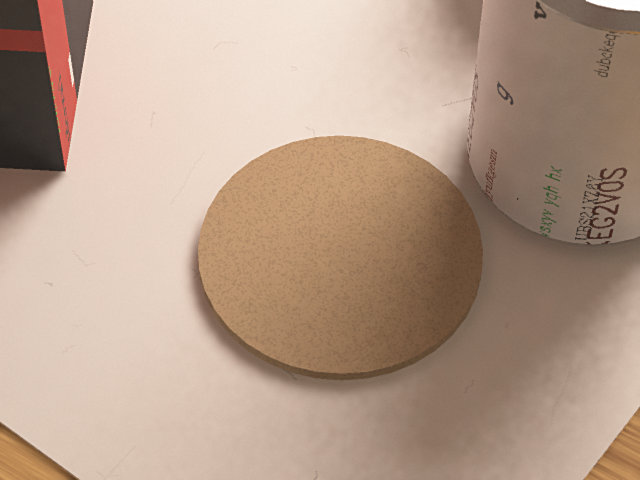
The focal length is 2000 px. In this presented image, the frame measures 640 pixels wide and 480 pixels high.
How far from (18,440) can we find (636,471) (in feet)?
0.586

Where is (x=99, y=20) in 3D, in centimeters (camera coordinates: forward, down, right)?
(66.6, -7.3, -7.3)

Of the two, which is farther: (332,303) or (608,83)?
(332,303)

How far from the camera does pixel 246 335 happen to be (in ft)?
1.948

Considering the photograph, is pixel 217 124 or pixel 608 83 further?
pixel 217 124

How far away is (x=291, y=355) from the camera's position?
1.936 feet

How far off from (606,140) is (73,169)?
0.563ft

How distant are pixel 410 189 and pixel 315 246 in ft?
0.120

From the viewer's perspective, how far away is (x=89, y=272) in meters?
0.610

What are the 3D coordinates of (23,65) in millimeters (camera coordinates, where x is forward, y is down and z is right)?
(587, -51, -87)

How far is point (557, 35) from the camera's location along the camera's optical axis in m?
0.539

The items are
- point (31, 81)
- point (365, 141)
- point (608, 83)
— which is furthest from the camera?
point (365, 141)

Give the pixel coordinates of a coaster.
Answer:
[340, 257]

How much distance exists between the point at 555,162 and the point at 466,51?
89 millimetres

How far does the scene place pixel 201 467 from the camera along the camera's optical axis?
0.574 meters

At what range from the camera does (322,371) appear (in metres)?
0.587

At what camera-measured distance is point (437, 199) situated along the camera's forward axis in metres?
0.622

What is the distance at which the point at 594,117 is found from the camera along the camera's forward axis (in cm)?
56.0
